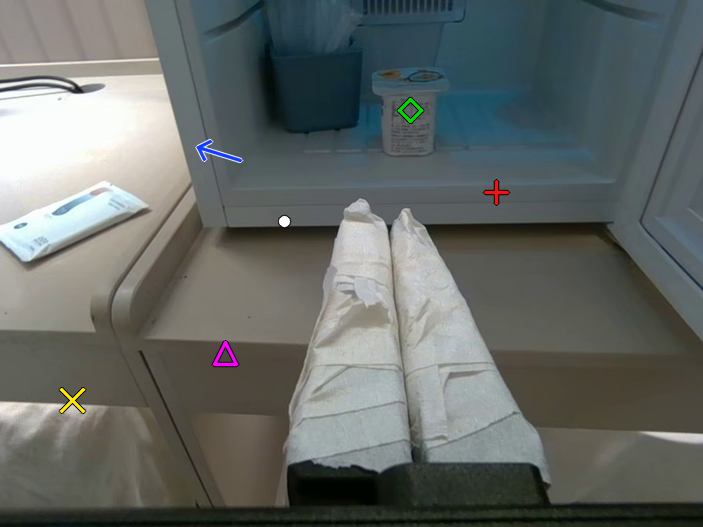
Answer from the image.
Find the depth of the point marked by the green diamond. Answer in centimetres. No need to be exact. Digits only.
40

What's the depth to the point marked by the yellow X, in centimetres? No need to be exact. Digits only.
42

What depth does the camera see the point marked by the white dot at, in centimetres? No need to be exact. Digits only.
42

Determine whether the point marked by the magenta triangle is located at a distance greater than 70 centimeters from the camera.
No

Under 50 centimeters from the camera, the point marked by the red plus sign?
Yes

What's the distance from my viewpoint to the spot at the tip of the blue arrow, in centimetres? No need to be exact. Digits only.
38

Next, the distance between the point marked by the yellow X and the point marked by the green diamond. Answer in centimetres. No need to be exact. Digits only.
39

